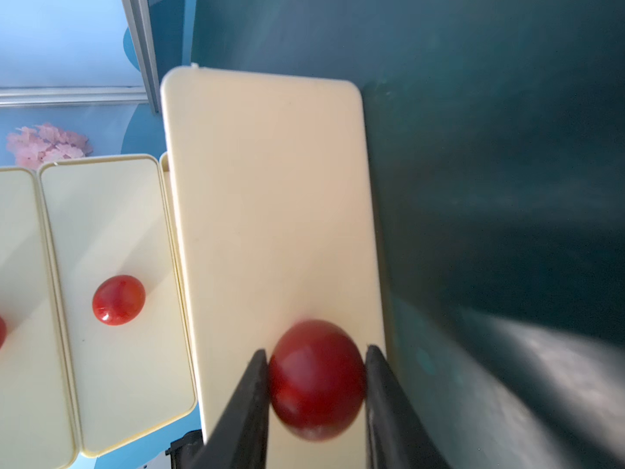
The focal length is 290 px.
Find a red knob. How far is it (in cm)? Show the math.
Pixel: (316, 381)
Opposite edges: (269, 380), (365, 380)
Span in the image = 365 - 269 = 96 px
Real span ≈ 2.6 cm
Distance from the camera = focal length * real span / span in the image = 290 * 2.6 / 96 = 7.9 cm
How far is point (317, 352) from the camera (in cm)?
7.8
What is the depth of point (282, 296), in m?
0.095
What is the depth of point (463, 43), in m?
0.068
